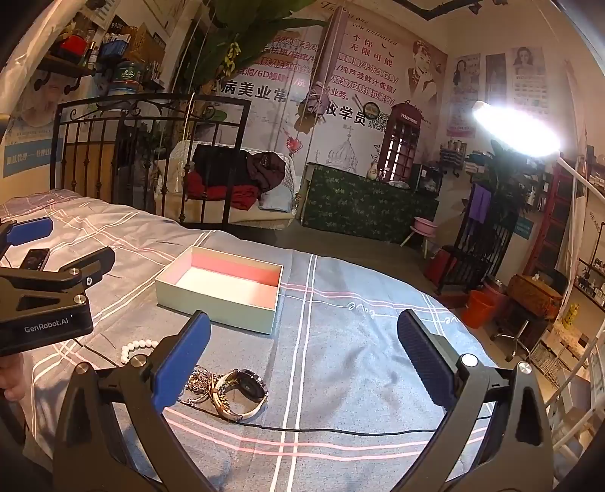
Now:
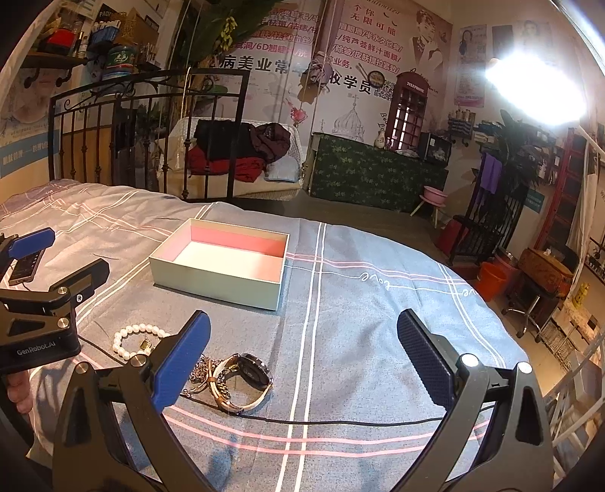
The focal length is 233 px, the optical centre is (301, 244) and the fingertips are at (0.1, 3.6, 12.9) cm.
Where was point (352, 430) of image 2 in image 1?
[337, 437]
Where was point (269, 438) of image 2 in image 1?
[264, 443]
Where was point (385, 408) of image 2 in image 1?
[367, 420]
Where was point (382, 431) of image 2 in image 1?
[365, 440]
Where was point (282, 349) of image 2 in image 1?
[275, 368]
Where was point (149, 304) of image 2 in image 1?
[154, 322]
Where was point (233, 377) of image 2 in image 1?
[232, 390]
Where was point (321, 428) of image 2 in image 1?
[310, 434]
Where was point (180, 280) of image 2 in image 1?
[182, 302]
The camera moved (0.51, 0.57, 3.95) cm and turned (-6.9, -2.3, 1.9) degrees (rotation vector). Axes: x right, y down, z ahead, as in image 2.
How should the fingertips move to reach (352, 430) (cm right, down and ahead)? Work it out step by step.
Match in image 1: (337, 437)
Lens distortion: too large to triangulate
Depth by eye ≈ 16.2 cm
Right of the camera ≈ 4.7 cm
Down from the camera ≈ 17.4 cm
From the fingertips = (right, down, depth) − fingertips = (4.7, 17.4, 16.2) − (0.1, 3.6, 12.9) = (4.6, 13.8, 3.3) cm
Between the fingers? no
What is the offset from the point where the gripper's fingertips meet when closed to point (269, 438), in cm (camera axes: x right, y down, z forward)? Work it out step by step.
Match in image 1: (264, 443)
Lens distortion: too large to triangulate
Depth by eye ≈ 14.8 cm
Right of the camera ≈ -2.8 cm
Down from the camera ≈ 16.8 cm
From the fingertips = (right, down, depth) − fingertips = (-2.8, 16.8, 14.8) − (0.1, 3.6, 12.9) = (-2.9, 13.2, 1.9) cm
Between the fingers? no
